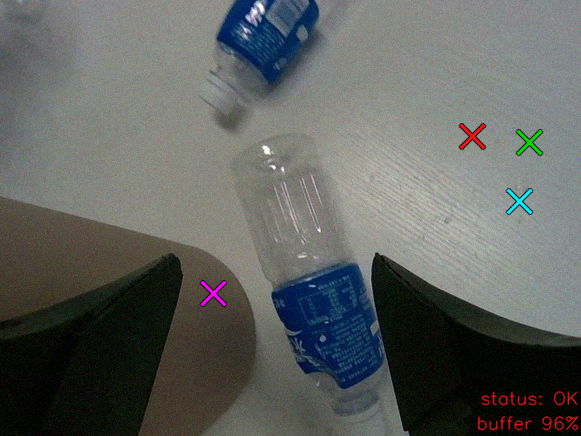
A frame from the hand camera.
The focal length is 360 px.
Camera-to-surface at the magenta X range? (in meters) 0.242 meters
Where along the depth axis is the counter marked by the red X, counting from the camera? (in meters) 0.266 meters
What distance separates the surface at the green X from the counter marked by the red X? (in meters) 0.038 meters
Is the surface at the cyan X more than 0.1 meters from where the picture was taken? Yes
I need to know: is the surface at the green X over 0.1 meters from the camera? Yes
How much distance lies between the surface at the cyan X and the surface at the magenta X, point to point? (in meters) 0.225 meters
